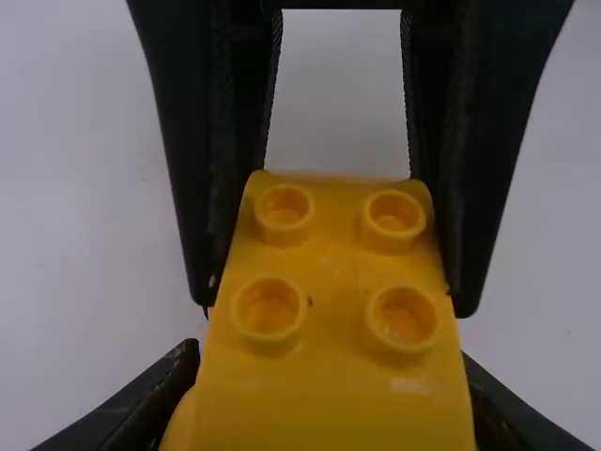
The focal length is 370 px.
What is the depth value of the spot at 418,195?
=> Around 6.4 centimetres.
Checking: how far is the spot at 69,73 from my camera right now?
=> Around 17.7 centimetres.
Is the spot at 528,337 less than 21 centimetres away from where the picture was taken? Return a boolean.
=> True
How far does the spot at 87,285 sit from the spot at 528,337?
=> Around 13.6 centimetres.
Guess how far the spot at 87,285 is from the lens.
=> Around 11.4 centimetres.
